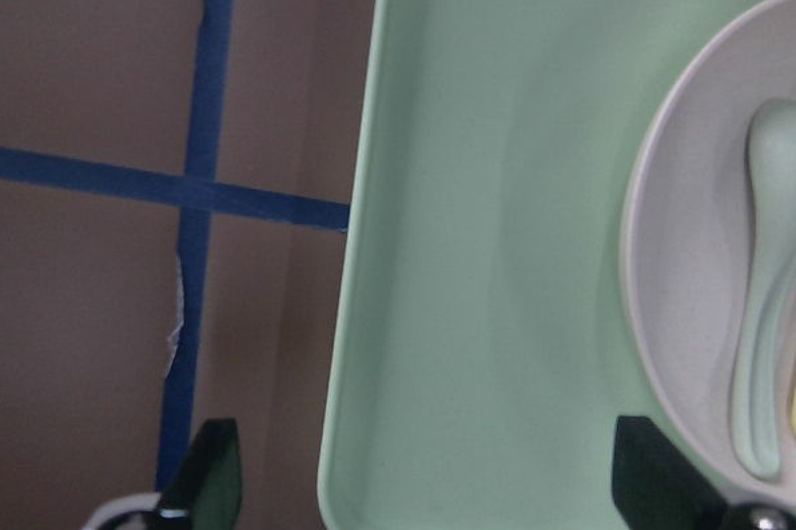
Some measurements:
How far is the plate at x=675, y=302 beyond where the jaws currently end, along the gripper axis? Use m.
~0.091 m
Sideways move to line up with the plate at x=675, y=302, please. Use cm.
right by 10.2 cm
